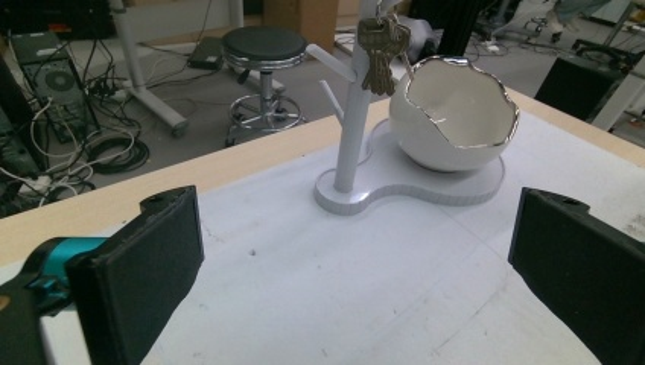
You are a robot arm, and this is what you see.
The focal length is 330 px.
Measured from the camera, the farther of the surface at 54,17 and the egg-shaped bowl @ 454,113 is the surface at 54,17.
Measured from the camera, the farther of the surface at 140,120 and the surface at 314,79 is the surface at 314,79.
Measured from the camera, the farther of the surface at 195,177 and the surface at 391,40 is the surface at 195,177.
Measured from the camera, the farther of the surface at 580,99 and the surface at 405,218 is the surface at 580,99.
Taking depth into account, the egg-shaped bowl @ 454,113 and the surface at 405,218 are 0.16m apart.
